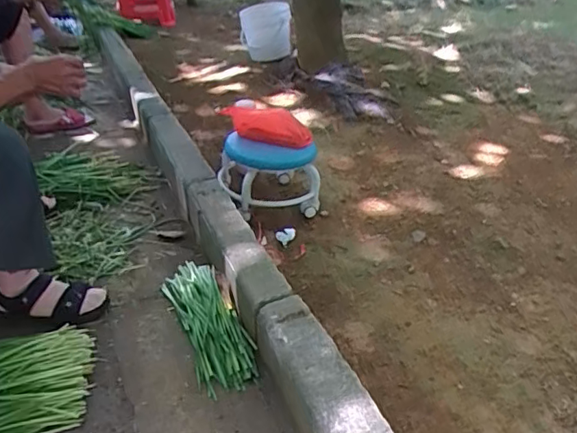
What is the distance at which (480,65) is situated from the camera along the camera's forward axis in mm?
2417

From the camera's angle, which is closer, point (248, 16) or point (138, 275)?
point (138, 275)

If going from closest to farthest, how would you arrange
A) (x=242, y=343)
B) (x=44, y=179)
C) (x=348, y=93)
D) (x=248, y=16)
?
(x=242, y=343) < (x=44, y=179) < (x=348, y=93) < (x=248, y=16)

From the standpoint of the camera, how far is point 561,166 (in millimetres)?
1813

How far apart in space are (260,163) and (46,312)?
2.044ft

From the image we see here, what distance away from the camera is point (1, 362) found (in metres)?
0.961

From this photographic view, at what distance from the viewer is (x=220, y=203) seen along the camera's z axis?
51.81 inches

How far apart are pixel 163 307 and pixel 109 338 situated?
129mm

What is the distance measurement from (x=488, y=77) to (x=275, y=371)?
6.067ft

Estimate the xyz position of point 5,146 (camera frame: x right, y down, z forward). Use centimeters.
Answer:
(-49.5, -12.2, 94.0)

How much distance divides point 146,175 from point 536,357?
1.217 metres

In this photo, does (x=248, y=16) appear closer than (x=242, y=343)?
No

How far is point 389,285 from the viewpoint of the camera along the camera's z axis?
48.83 inches

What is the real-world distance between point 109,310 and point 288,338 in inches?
18.03

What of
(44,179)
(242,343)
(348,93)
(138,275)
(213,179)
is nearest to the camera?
(242,343)

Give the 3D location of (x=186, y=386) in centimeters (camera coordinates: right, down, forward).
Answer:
(-19.2, 31.8, 100.7)

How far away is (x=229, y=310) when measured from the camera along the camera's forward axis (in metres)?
1.135

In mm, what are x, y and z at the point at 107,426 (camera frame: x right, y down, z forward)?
(-316, 366, 936)

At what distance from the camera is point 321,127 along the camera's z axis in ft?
6.381

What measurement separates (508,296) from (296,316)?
0.550m

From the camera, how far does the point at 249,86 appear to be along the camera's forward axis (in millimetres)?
2305

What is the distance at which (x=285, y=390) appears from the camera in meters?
0.937

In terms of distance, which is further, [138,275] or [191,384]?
[138,275]
